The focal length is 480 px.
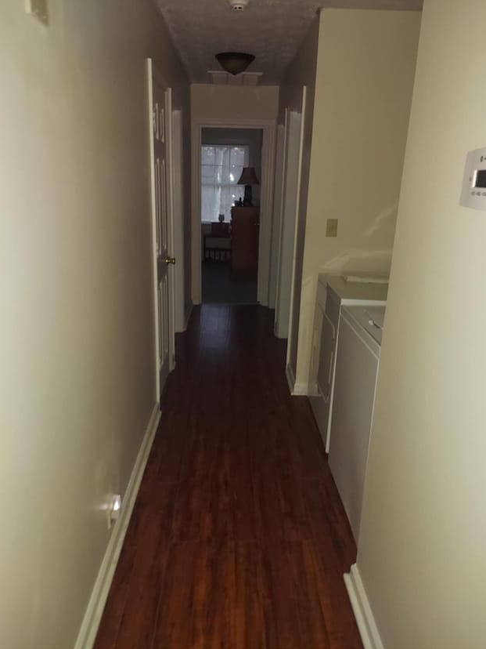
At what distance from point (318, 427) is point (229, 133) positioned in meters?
7.57

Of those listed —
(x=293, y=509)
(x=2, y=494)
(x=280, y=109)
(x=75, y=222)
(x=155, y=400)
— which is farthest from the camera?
(x=280, y=109)

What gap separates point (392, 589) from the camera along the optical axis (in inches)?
57.4

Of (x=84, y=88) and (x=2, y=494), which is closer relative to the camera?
(x=2, y=494)

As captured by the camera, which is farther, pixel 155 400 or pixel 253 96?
pixel 253 96

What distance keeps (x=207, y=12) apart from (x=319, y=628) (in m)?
3.05

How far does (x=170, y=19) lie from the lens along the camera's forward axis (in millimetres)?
2901

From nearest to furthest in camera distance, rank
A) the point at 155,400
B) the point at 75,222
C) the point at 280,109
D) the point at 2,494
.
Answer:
the point at 2,494
the point at 75,222
the point at 155,400
the point at 280,109

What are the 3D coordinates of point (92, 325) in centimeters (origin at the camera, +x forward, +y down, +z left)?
(158, 0, 49)

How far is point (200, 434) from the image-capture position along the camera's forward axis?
289cm

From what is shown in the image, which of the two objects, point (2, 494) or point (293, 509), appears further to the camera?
point (293, 509)

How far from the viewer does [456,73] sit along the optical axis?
1114mm

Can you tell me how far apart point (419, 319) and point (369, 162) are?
1962 millimetres

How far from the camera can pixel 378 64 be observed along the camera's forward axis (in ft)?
9.11

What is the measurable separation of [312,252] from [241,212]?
401 centimetres

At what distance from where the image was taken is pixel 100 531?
69.0 inches

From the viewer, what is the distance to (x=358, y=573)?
1820 mm

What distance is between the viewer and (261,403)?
10.9ft

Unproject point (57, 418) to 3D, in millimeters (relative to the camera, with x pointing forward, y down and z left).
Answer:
(1252, 245, 482)

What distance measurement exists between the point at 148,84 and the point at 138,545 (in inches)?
88.1

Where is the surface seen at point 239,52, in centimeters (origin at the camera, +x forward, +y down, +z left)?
(352, -200, 2)

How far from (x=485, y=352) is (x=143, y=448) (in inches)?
79.6

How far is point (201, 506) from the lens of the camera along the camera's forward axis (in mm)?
2272
